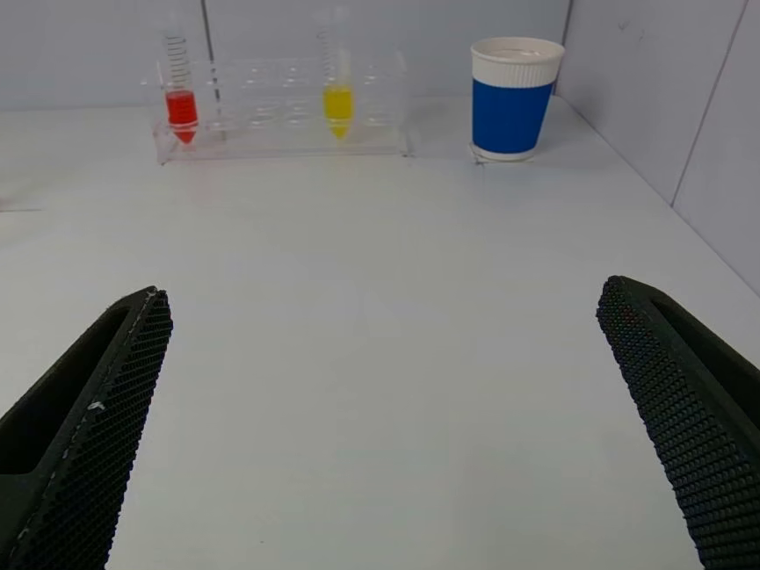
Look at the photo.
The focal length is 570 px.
### Check whether the width of the cup @ (x=514, y=60) is under 1 in. (yes/no)
no

### Guess the length of the cup @ (x=514, y=60). I need it in inches.
4.3

### Tell me the distance from the viewpoint to the cup @ (x=514, y=60). I need it in inches.
18.1

